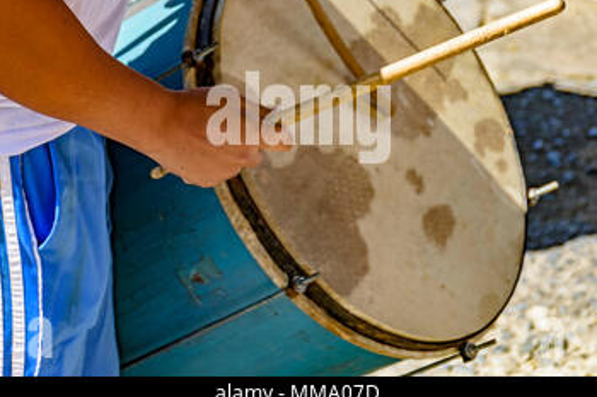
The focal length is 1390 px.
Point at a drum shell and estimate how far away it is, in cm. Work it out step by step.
Pixel: (198, 259)
Endpoints: (123, 28), (243, 372)
Size in pixels = √((243 - 123)² + (372 - 28)²) = 364 px
Actual size ≈ 42.8 cm
Depth = focal length · actual size / size in pixels = 1390 · 42.8 / 364 = 163.4 cm
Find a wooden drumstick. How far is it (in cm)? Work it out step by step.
Pixel: (418, 62)
Endpoints: (268, 123), (562, 0)
Size in pixels = √((562 - 268)² + (123 - 0)²) = 319 px
Actual size ≈ 30.9 cm
Depth = focal length · actual size / size in pixels = 1390 · 30.9 / 319 = 134.6 cm
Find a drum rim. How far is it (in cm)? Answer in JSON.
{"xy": [261, 227], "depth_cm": 151.4}
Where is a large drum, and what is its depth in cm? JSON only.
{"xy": [319, 205], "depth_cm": 156.5}
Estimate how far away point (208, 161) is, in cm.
131.3
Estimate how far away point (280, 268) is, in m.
1.510
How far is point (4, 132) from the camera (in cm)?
133.0
